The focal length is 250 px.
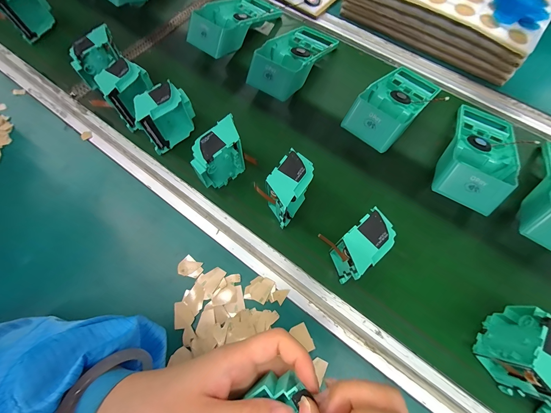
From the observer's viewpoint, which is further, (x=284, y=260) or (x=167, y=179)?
(x=167, y=179)

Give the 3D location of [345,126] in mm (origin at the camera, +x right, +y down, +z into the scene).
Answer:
(106, -120, 376)

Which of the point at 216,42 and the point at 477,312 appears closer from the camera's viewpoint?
the point at 477,312

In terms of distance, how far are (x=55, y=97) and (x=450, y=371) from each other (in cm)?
69.8

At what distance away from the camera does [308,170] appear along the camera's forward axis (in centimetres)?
29.3

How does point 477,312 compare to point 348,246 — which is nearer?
point 348,246

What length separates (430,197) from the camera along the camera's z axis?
364 millimetres

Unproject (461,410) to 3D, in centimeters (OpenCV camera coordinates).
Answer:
(19.5, 21.4, 26.3)

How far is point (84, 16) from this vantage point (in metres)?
0.530

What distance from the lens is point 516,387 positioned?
0.252 meters

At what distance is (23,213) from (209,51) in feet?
1.240

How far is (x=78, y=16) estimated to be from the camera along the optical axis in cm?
52.8

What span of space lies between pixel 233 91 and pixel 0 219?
0.396 meters

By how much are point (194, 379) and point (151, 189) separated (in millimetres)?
272

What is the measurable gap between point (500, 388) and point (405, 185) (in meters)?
0.256

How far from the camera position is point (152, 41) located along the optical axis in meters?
0.479

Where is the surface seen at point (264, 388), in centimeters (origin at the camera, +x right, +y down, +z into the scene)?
(-0.7, 11.8, 16.2)

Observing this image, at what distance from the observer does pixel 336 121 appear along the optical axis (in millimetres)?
409

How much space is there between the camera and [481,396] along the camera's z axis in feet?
0.911

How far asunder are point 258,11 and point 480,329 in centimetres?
62.4

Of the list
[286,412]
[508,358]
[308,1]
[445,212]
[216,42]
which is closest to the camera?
[286,412]

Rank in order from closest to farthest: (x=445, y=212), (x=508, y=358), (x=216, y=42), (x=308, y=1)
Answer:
(x=508, y=358) < (x=445, y=212) < (x=216, y=42) < (x=308, y=1)

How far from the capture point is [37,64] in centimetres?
50.4
